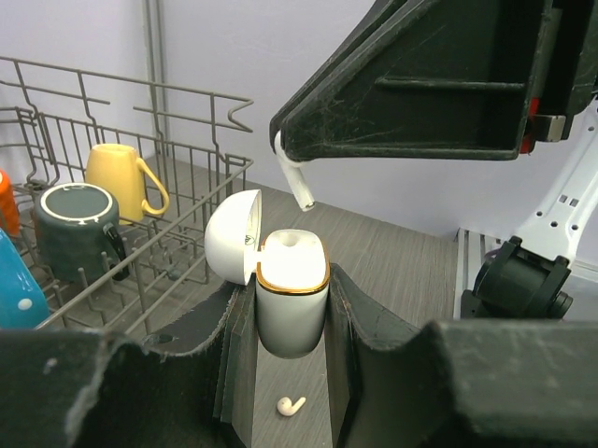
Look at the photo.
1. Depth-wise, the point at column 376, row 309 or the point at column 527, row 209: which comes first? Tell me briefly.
The closer one is the point at column 376, row 309.
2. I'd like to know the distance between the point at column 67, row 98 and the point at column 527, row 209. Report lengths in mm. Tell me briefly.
My estimate is 870 millimeters.
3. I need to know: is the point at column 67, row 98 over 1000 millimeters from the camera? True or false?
false
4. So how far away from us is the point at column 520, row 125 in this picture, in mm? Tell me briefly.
The depth is 122 millimeters.
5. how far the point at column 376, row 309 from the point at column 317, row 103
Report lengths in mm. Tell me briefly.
Straight line: 66 millimeters.
